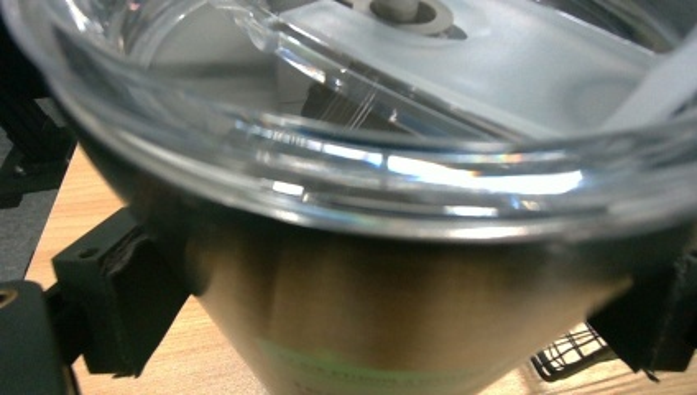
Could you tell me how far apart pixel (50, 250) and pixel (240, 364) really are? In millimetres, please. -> 140 millimetres
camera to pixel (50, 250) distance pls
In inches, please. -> Estimated at 8.2 inches.
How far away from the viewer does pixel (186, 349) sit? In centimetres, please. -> About 17.3 centimetres.
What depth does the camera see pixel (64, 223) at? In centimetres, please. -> Roughly 22.2 centimetres.
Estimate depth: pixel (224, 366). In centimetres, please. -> The camera is 16.8 centimetres from pixel (224, 366).
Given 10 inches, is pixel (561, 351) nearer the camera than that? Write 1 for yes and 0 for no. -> 1
